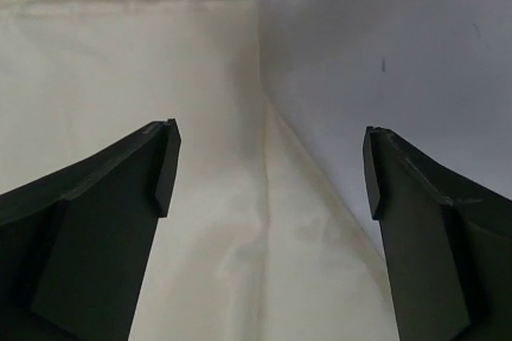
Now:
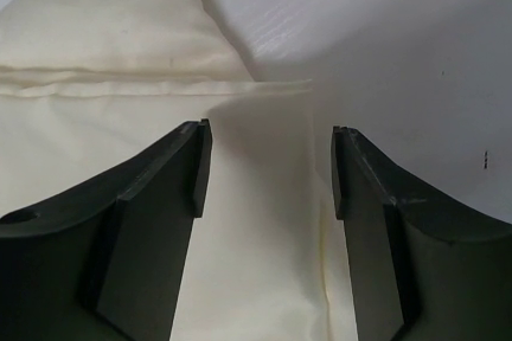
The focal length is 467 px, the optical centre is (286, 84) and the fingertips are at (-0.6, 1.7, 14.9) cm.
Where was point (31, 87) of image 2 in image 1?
out of view
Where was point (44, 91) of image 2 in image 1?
[3, 13]
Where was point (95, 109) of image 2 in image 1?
[62, 27]
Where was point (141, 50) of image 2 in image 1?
out of view
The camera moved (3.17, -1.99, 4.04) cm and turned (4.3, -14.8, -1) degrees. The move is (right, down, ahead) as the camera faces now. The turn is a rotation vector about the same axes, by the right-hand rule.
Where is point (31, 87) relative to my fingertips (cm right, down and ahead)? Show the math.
In image 1: out of view, so can't triangulate
Depth by eye ≈ 19.0 cm
Right of the camera = (x - centre x) × depth / focal length = (31 - 286) × 19.0 / 467 = -10.4 cm
Down from the camera = (y - centre y) × depth / focal length = (87 - 84) × 19.0 / 467 = 0.1 cm
From the fingertips = (right, down, depth) - fingertips = (-10.4, 0.1, 19.0) - (-0.6, 1.7, 14.9) = (-9.8, -1.6, 4.1) cm
Is that point where the fingertips would close? no
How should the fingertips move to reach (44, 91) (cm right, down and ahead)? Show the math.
In image 1: (3, 13)
Lens distortion: small
Without the rotation = (3, 13) rotated by (-4.3, 14.8, 1) degrees = (151, 51)
Parallax in x = 151 - 44 = 107 px
Pixels from centre = 151 - 286 = -135 px
Depth = (focal length × move right - pixels from centre × move ahead) / parallax = (467 × 3.17 - (-135) × 4.04) / 107 = (1480.39 - (-545.4)) / 107 = 2025.79 / 107 = 18.9 cm
Right of the camera = (x - centre x) × depth / focal length = (44 - 286) × 18.9 / 467 = -9.8 cm
Down from the camera = (y - centre y) × depth / focal length = (91 - 84) × 18.9 / 467 = 0.3 cm
From the fingertips = (right, down, depth) - fingertips = (-9.8, 0.3, 18.9) - (-0.6, 1.7, 14.9) = (-9.2, -1.4, 4.0) cm
Is that point where the fingertips would close? no
